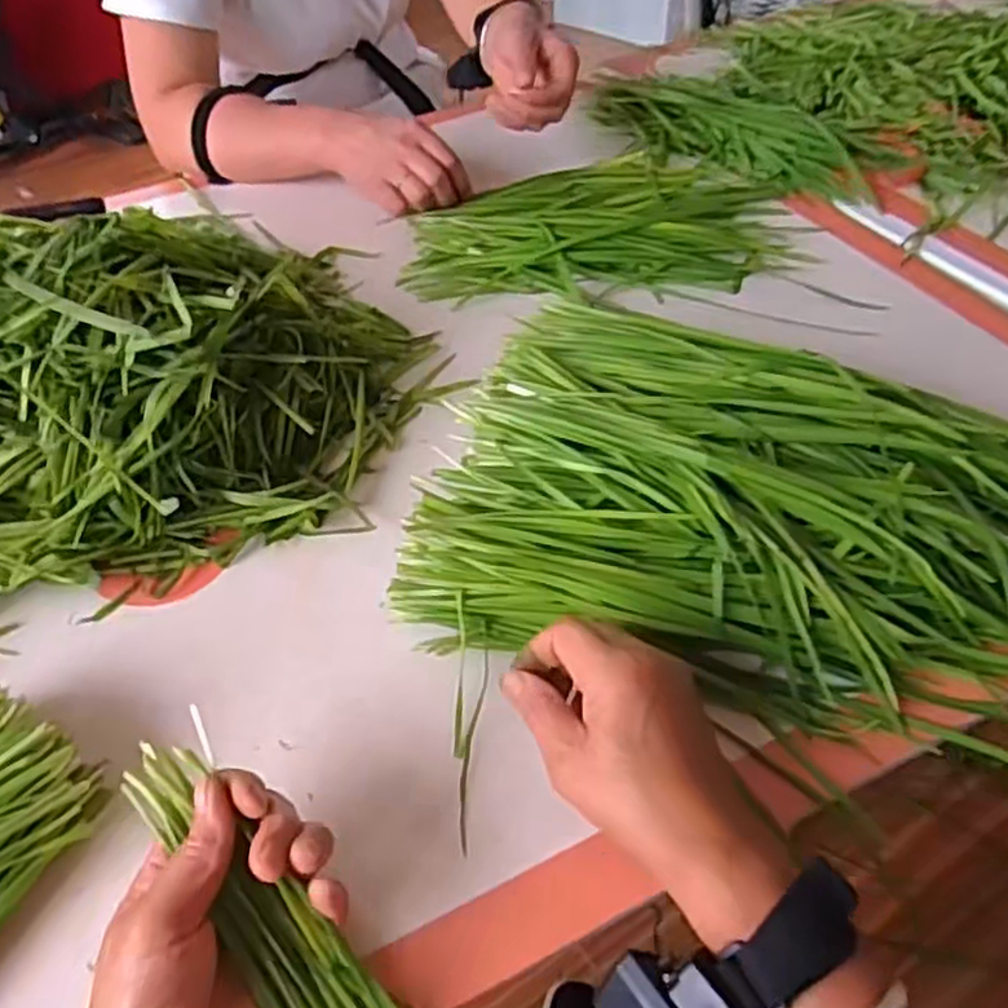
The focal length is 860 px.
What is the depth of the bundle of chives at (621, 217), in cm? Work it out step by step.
Edge pixels: (404, 268), (798, 258)
Physical size ≈ 33.7 cm
Size in pixels = √((798 - 404)² + (268 - 258)²) = 394 px
Depth = focal length × physical size / size in pixels = 860 × 33.7 / 394 = 73.6 cm
